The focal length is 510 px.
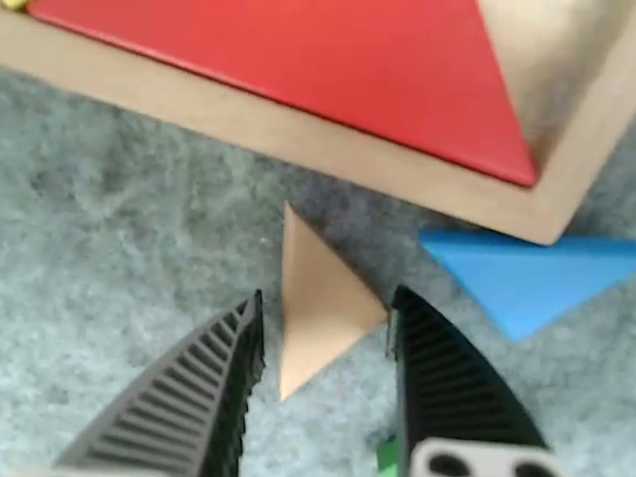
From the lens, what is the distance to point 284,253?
112mm

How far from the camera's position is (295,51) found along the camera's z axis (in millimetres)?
90

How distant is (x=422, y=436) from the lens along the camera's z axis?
8.2cm

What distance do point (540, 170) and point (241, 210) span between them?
0.062 meters

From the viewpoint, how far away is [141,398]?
89 millimetres

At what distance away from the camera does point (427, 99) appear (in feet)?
0.313

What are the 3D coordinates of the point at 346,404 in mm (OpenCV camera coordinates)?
(8, 45, 138)

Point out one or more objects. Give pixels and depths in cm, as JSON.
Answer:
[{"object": "tan triangle", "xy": [319, 311], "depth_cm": 11.6}]

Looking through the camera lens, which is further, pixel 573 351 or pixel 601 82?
pixel 573 351

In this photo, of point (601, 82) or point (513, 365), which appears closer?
point (601, 82)

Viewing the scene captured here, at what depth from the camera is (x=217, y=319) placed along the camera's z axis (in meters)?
0.110

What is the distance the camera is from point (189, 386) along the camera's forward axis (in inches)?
3.64

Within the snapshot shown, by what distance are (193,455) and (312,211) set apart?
5.5 cm

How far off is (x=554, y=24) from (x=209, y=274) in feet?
0.282

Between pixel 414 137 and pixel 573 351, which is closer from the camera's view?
pixel 414 137

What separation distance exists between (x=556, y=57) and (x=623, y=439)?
11.1 cm

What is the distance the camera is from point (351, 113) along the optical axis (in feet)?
0.312

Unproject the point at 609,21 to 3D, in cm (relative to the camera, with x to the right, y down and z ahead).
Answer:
(5.2, -3.9, 9.2)
